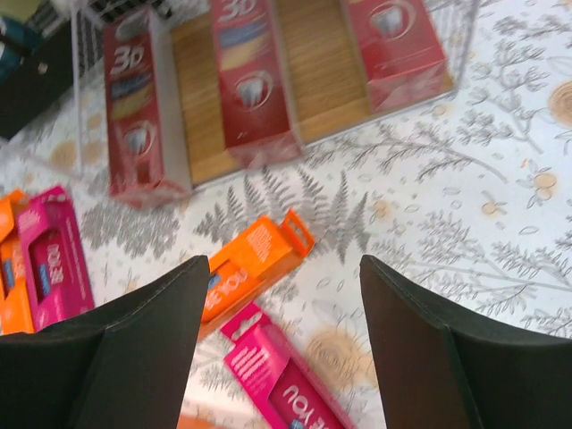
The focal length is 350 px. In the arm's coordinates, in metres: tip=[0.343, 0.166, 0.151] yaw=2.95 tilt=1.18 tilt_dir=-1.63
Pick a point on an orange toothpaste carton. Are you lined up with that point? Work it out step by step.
Orange toothpaste carton: at (254, 264)
Spot straight below the gripper: (336, 290)
Gap right in the image ~ -0.055 m
Gap up in the image ~ 0.017 m
Image right, in the arm's axes = (cos(yaw), sin(yaw)) = (cos(2.95), sin(2.95)) = (-0.982, 0.190)
Image up, in the arm's axes = (-sin(yaw), cos(yaw)) = (-0.190, -0.982)
Move = gap right * image right + gap up * image up = -0.055 * (-0.982, 0.190) + 0.017 * (-0.190, -0.982) = (0.051, -0.027) m
New position = tip + move = (0.343, 0.166) + (0.051, -0.027) = (0.394, 0.139) m
Distance to move = sqrt(0.051**2 + (-0.027)**2) = 0.058 m
Lined up (within 0.02 m)? 0.058 >= 0.02, so no
